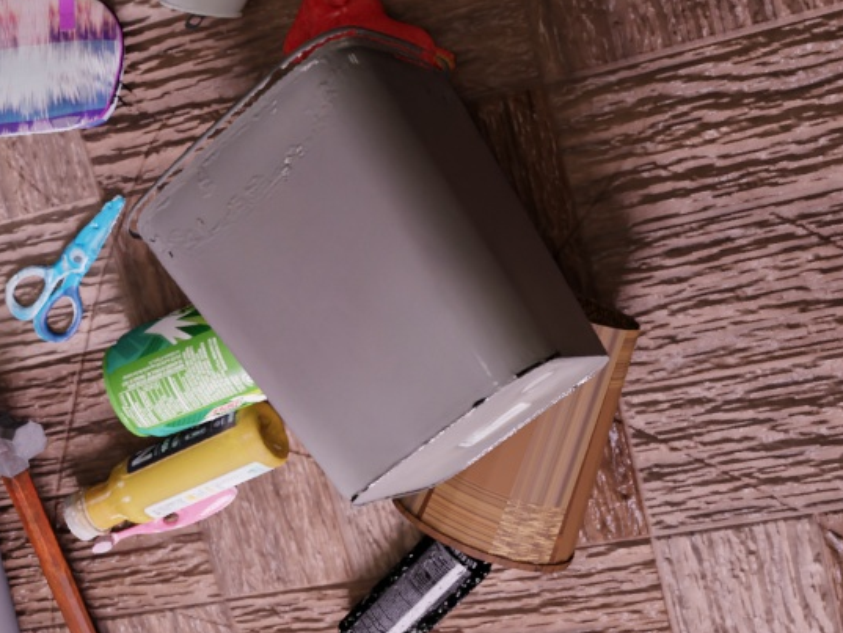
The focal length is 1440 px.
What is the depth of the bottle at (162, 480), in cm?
109.9
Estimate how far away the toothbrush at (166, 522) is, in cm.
113.5
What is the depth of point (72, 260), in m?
1.087
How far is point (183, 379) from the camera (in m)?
1.003
